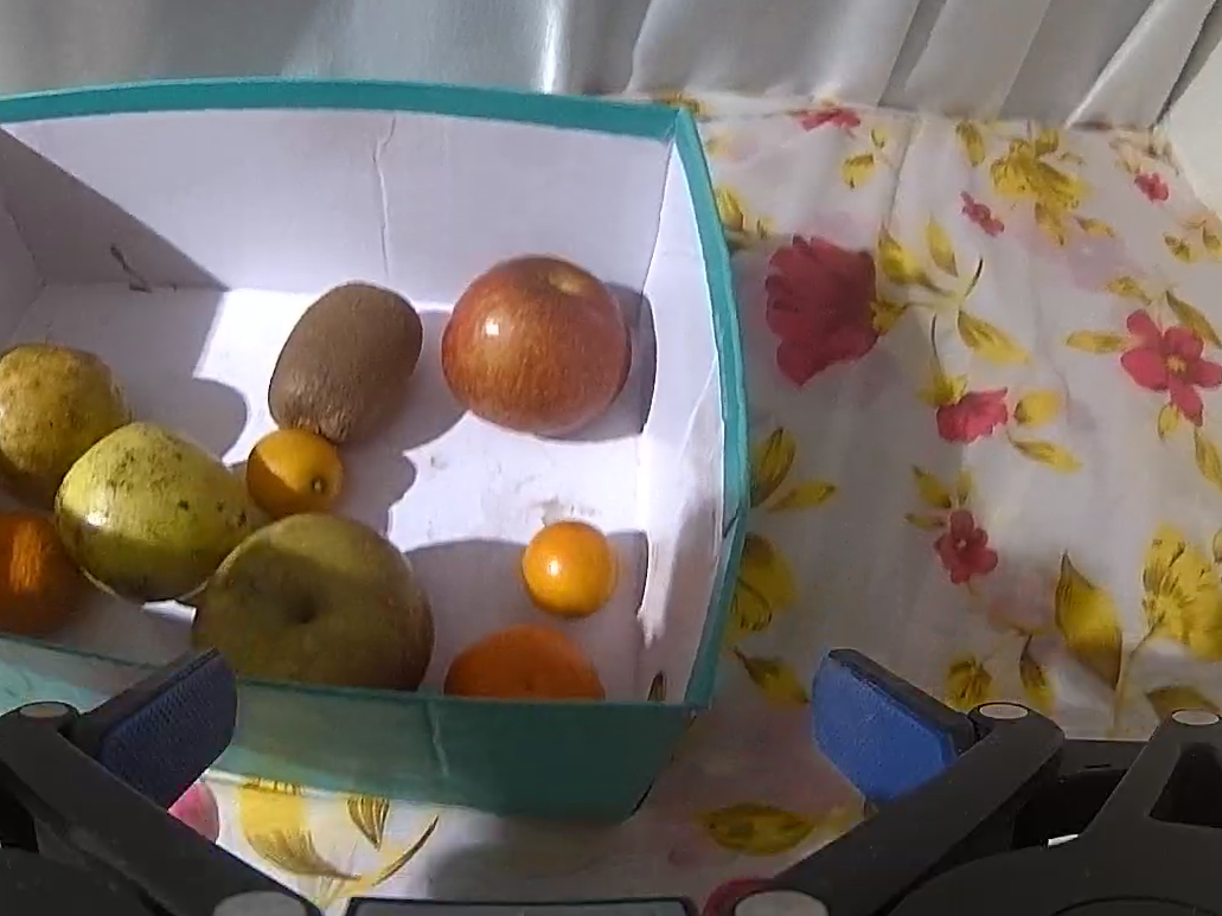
What would you say the width of the brown kiwi @ (340, 380) is? 0.045 metres.
Please report the distance between the lens and the teal box. 0.333 metres.
Width across the red apple @ (538, 354), please. 0.062 metres.
Looking at the picture, what's the actual width of the small orange fruit @ (570, 568)? 0.030 metres.
Say the depth of the floral cloth @ (1057, 461). 0.318 metres.
How far is the red apple @ (538, 354) from where the picture was taken? 0.281 metres.
